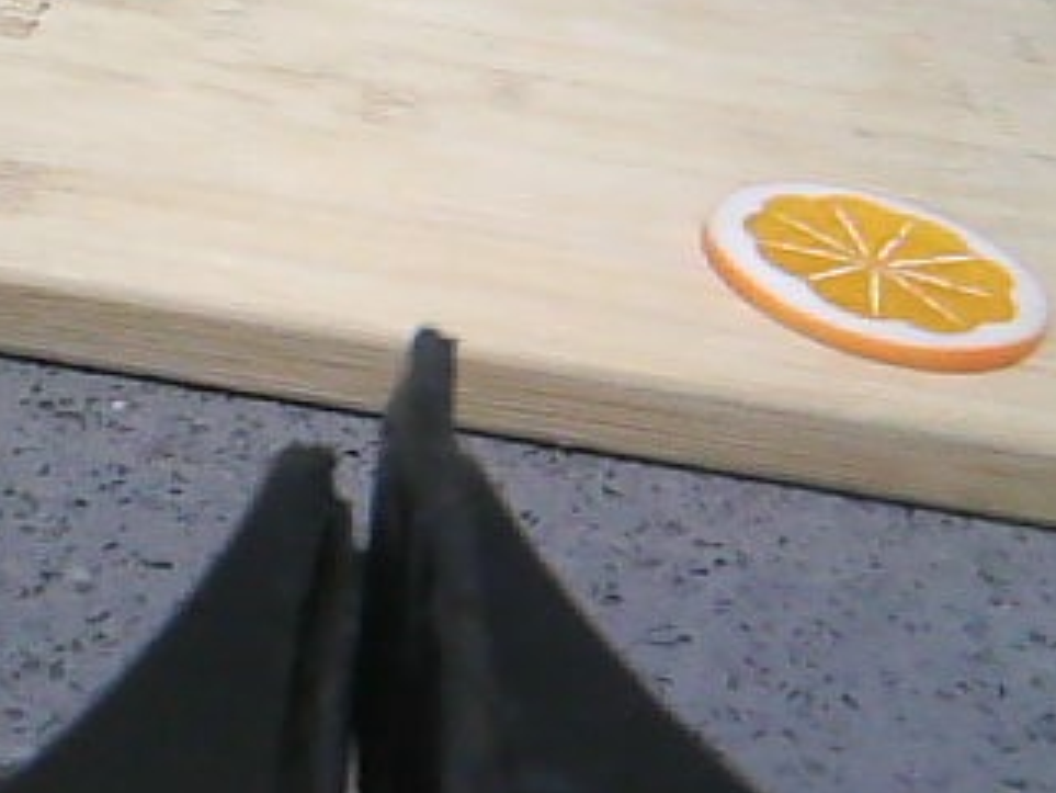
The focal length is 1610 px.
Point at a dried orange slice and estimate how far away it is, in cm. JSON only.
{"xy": [873, 274], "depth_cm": 27.8}
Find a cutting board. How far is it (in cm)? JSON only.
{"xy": [215, 116], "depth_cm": 30.7}
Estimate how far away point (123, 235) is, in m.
0.26
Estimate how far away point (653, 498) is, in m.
0.25
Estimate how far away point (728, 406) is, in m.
0.25
